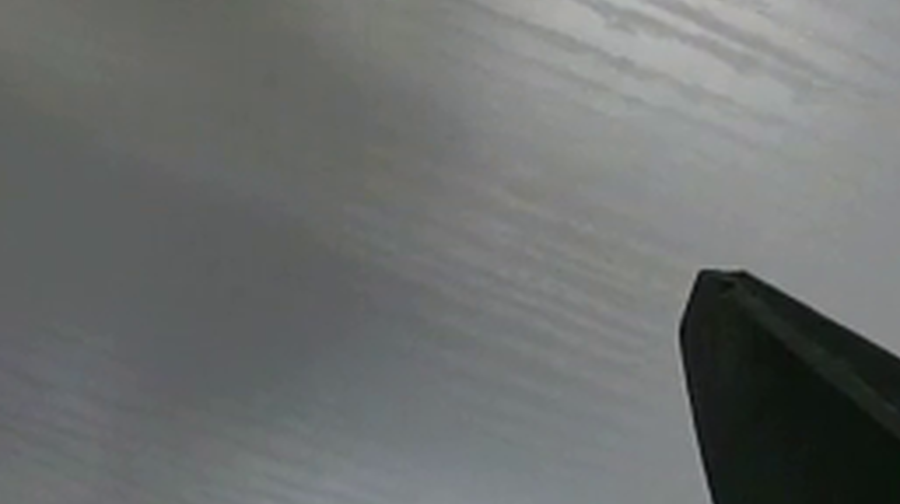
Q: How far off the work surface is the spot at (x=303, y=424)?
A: 0.0 inches.
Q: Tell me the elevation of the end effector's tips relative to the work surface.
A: 3.0 inches.
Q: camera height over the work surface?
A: 8.7 inches.
